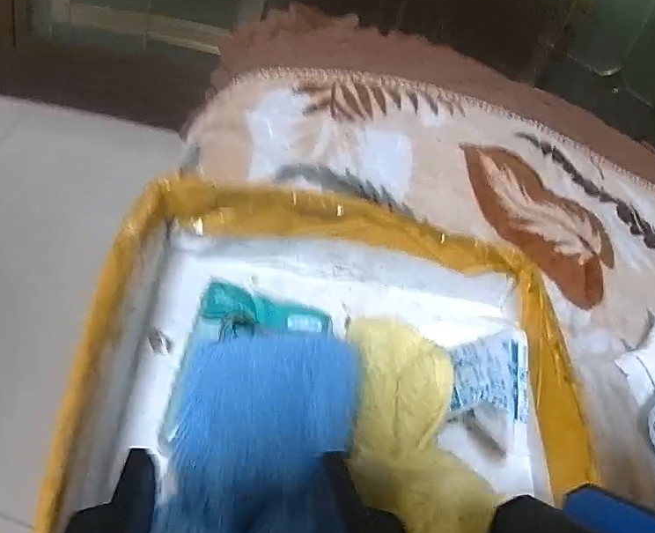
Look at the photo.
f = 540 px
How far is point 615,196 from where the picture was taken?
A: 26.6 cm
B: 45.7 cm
B

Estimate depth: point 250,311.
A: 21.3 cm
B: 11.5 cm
A

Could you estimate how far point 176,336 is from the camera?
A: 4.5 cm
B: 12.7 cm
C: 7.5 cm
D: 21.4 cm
D

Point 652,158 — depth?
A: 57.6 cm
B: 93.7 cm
A

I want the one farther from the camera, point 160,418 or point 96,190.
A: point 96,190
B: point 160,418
A

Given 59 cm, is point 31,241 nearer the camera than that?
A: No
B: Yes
A

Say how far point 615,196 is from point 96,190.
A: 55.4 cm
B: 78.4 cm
B

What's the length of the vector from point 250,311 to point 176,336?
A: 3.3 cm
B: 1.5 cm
A

